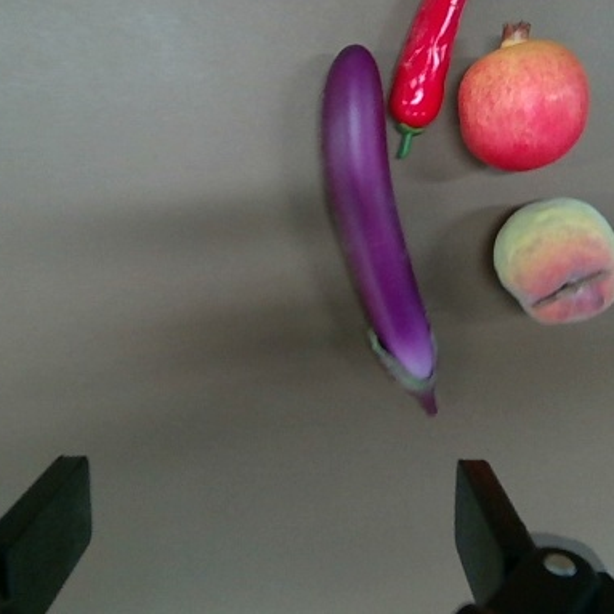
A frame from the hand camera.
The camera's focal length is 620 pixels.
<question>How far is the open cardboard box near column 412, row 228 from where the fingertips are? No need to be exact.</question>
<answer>I can't spot any open cardboard box.</answer>
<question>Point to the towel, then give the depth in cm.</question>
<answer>I can't spot any towel.</answer>
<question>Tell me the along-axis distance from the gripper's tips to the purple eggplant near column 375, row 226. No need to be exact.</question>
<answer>Something like 23 cm.</answer>
